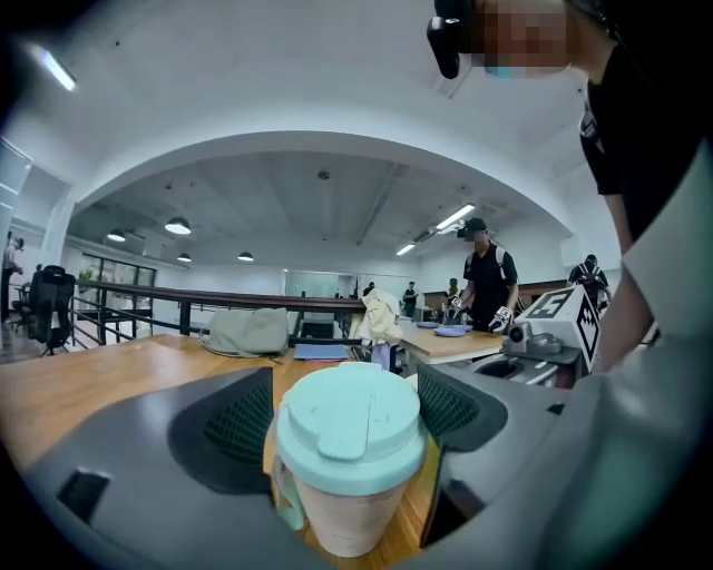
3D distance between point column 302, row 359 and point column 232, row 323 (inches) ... 12.4
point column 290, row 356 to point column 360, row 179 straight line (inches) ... 136.0
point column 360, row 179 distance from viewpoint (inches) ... 120.3
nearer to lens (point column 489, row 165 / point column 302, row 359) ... point column 302, row 359
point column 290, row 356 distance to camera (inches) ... 24.1
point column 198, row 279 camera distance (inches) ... 182.1
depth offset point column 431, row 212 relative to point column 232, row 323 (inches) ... 130.1
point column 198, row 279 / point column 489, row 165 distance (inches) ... 299.8
